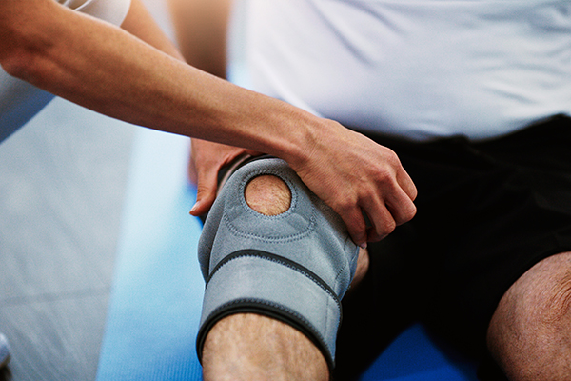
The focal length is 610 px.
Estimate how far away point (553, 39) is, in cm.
83.7
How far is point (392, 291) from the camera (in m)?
0.79
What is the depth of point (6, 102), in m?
0.74
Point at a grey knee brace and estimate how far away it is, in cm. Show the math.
Pixel: (275, 259)
Opposite edges: (222, 190), (336, 335)
Size in the image = √((336 − 222)² + (335 − 190)²) = 184 px
Real size ≈ 19.0 cm
Depth = focal length × real size / size in the image = 610 × 19.0 / 184 = 63.0 cm
